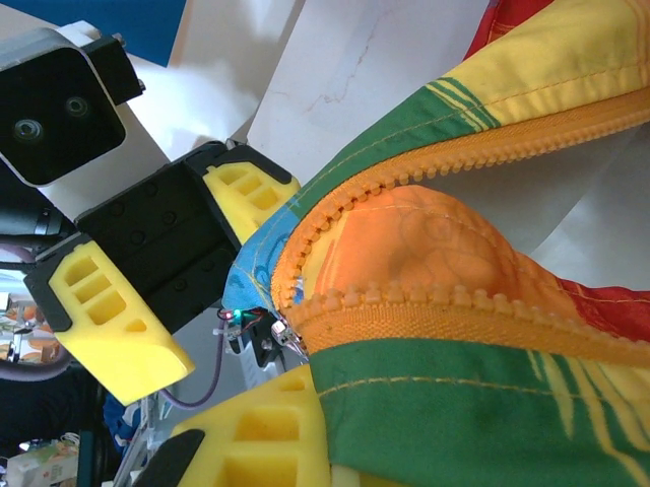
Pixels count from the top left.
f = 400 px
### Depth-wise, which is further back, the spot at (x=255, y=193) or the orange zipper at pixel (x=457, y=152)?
The spot at (x=255, y=193).

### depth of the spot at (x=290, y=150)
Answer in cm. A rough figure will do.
48 centimetres.

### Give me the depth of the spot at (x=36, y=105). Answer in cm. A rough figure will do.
14 centimetres.

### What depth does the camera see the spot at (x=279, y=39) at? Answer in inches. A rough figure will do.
24 inches.

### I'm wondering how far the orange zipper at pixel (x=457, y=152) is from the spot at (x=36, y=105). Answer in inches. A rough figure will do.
6 inches.

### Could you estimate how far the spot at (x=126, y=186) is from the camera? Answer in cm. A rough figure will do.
17 centimetres.

